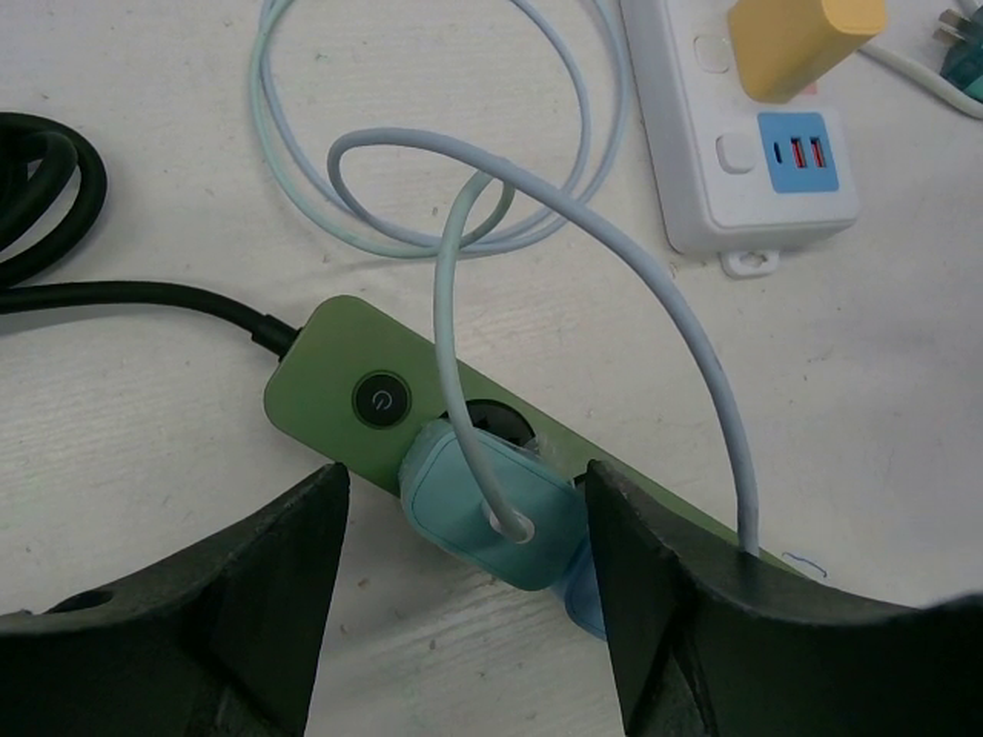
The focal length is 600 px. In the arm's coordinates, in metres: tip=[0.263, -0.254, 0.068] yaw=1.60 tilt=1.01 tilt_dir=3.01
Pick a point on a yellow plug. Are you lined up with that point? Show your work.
Yellow plug: at (790, 42)
Where the gripper would land if lowered vertically: (468, 472)
Gap right in the image ≈ 0.116 m
Gap up in the image ≈ 0.148 m
Image right, in the arm's axes = (cos(yaw), sin(yaw)) = (cos(1.60), sin(1.60)) = (-0.029, 1.000)
Image up, in the arm's axes = (-sin(yaw), cos(yaw)) = (-1.000, -0.029)
Move = gap right · image right + gap up · image up = 0.116 · (-0.029, 1.000) + 0.148 · (-1.000, -0.029) = (-0.151, 0.112) m
Target = tip + move = (0.263, -0.254) + (-0.151, 0.112) = (0.112, -0.142) m
Distance to move = √((-0.151)² + 0.112²) = 0.188 m
Lined up (within 0.02 m)? 0.188 ≥ 0.02, so no
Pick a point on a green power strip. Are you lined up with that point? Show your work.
Green power strip: at (357, 364)
Where the gripper would land if lowered vertically: (468, 472)
Gap right in the image ≈ -0.027 m
Gap up in the image ≈ 0.030 m
Image right, in the arm's axes = (cos(yaw), sin(yaw)) = (cos(1.60), sin(1.60)) = (-0.029, 1.000)
Image up, in the arm's axes = (-sin(yaw), cos(yaw)) = (-1.000, -0.029)
Move = gap right · image right + gap up · image up = -0.027 · (-0.029, 1.000) + 0.030 · (-1.000, -0.029) = (-0.029, -0.028) m
Target = tip + move = (0.263, -0.254) + (-0.029, -0.028) = (0.234, -0.282) m
Distance to move = √((-0.029)² + (-0.028)²) = 0.040 m
Lined up (within 0.02 m)? 0.040 ≥ 0.02, so no
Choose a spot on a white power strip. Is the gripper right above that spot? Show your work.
White power strip: at (753, 175)
Where the gripper would land if lowered vertically: (468, 472)
Gap right in the image ≈ 0.117 m
Gap up in the image ≈ 0.111 m
Image right, in the arm's axes = (cos(yaw), sin(yaw)) = (cos(1.60), sin(1.60)) = (-0.029, 1.000)
Image up, in the arm's axes = (-sin(yaw), cos(yaw)) = (-1.000, -0.029)
Move = gap right · image right + gap up · image up = 0.117 · (-0.029, 1.000) + 0.111 · (-1.000, -0.029) = (-0.114, 0.114) m
Target = tip + move = (0.263, -0.254) + (-0.114, 0.114) = (0.149, -0.140) m
Distance to move = √((-0.114)² + 0.114²) = 0.161 m
Lined up (within 0.02 m)? 0.161 ≥ 0.02, so no
